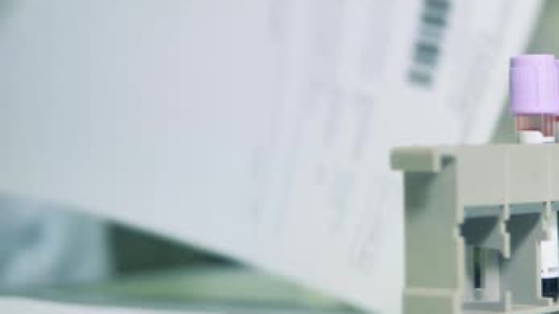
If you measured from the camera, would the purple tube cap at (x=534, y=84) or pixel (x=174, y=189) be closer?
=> Should be the purple tube cap at (x=534, y=84).
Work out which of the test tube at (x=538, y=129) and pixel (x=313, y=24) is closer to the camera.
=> Going with the test tube at (x=538, y=129).
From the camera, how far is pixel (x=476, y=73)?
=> The camera is 30.3 inches from pixel (x=476, y=73).
